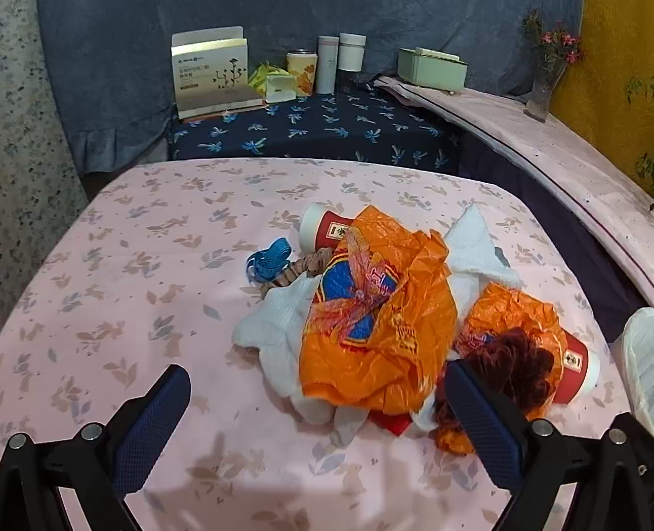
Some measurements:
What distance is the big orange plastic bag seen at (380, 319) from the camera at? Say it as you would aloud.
seventeen centimetres
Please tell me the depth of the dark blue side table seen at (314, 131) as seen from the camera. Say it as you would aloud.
sixty-one centimetres
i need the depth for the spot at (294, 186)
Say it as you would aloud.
thirty-eight centimetres
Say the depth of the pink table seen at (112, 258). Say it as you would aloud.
twenty-eight centimetres
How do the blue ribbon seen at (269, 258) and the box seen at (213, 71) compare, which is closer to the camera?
the blue ribbon
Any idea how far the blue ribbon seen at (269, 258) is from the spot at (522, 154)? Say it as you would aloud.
fifty-six centimetres
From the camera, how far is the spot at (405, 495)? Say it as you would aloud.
fifteen centimetres
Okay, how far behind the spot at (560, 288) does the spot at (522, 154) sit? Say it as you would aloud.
twenty-two centimetres
